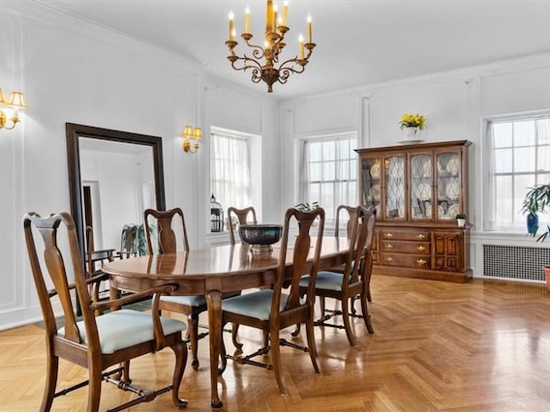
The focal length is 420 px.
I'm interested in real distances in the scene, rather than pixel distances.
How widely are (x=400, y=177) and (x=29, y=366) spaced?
4895 millimetres

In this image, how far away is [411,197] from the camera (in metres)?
5.87

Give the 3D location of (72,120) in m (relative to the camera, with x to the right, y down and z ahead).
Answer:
(-2.02, -0.85, 4.23)

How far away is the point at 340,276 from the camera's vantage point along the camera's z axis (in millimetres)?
3470

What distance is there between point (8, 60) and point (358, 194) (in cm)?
478

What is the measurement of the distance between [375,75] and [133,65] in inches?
132

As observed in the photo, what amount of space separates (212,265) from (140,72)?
3.27m

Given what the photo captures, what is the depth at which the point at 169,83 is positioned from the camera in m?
5.23

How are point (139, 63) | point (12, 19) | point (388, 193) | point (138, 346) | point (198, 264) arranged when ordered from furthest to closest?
point (388, 193), point (139, 63), point (12, 19), point (198, 264), point (138, 346)

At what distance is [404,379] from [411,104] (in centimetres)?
469

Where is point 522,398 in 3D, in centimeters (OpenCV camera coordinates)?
(137, 107, 226)

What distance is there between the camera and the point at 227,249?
336 cm

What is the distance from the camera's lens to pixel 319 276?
3.50 m

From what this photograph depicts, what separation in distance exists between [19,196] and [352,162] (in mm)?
4794

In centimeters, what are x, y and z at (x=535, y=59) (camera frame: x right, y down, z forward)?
(335, -188, 524)

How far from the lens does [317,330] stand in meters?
3.58

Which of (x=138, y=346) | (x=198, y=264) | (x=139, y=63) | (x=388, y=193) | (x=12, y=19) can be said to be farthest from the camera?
(x=388, y=193)

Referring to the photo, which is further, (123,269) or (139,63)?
(139,63)

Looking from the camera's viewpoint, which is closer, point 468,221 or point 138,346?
point 138,346

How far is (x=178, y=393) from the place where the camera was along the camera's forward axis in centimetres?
234

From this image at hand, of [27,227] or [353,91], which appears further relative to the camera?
[353,91]

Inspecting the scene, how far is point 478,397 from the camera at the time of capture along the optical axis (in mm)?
2296

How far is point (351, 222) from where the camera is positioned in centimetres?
444
